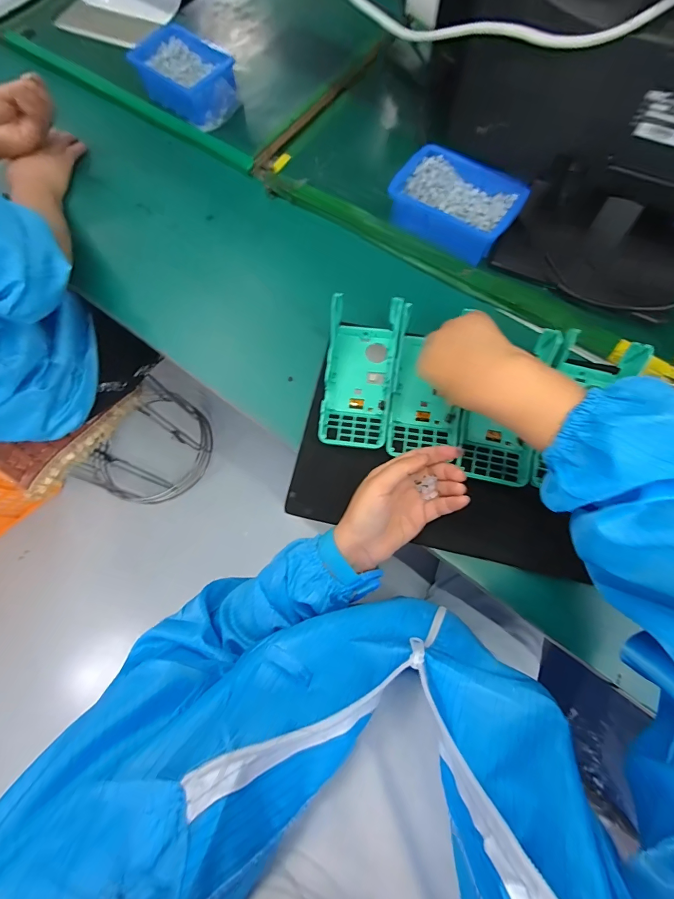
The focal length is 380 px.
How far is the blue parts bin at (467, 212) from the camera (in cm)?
48.5
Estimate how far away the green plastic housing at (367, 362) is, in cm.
42.8
